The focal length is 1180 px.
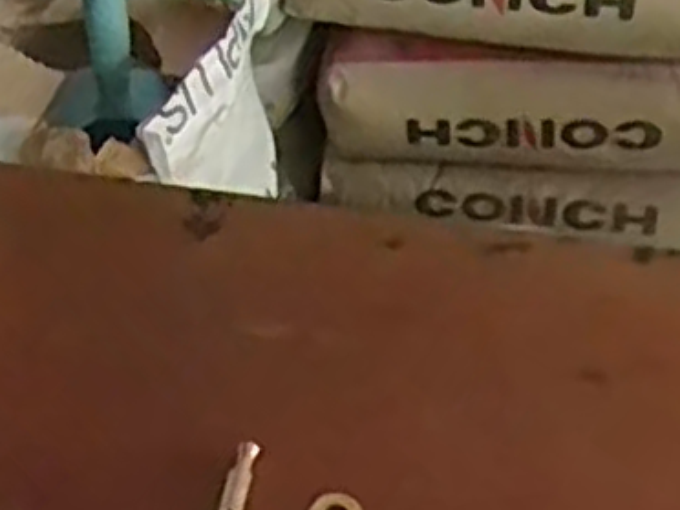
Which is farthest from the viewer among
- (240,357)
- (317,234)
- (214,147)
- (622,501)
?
(214,147)

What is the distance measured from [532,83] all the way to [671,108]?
12.2 cm

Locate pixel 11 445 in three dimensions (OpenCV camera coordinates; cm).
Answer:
(-11.3, 6.6, 40.6)

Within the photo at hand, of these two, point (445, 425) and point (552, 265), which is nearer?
point (445, 425)

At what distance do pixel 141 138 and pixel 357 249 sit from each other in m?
0.238

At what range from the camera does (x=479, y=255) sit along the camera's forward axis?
0.473m

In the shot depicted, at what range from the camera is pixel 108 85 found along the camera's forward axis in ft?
2.506

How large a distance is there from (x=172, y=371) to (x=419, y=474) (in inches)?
3.79

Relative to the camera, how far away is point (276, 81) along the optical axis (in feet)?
3.753

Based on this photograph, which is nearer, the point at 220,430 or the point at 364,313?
the point at 220,430

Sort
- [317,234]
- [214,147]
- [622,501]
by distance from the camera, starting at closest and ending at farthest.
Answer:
[622,501] → [317,234] → [214,147]

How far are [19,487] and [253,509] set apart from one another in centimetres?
8.1

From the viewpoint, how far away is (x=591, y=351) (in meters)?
0.429

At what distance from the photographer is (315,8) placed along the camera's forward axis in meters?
1.092

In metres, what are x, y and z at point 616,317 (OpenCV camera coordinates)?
(0.100, 0.022, 0.440)

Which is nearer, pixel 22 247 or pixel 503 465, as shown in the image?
pixel 503 465

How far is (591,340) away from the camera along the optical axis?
43.2cm

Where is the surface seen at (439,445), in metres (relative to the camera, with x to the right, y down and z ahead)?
(0.033, 0.063, 0.401)

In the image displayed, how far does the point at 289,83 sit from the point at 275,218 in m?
0.684

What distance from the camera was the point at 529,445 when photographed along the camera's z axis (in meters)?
0.399

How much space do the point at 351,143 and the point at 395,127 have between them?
53mm

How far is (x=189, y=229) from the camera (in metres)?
0.479

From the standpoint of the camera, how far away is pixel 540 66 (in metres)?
1.060
